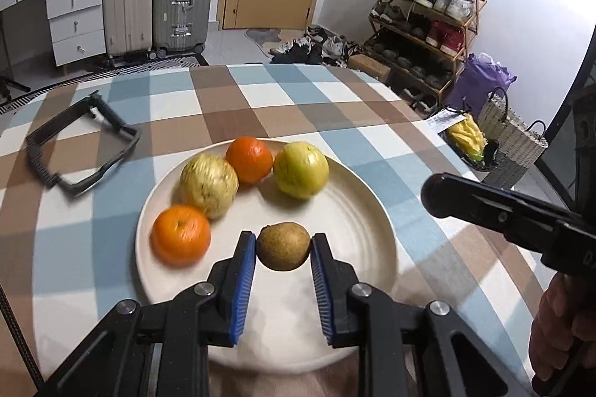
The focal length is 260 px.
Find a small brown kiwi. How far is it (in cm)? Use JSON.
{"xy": [281, 243], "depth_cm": 11.4}
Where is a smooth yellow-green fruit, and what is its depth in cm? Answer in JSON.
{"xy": [300, 165], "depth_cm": 21.0}
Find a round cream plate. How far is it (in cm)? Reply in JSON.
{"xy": [281, 339], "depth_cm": 14.9}
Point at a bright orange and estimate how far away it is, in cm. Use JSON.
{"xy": [180, 232], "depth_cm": 15.8}
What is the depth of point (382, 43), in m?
1.54
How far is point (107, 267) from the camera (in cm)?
15.9
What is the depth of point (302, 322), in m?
0.16
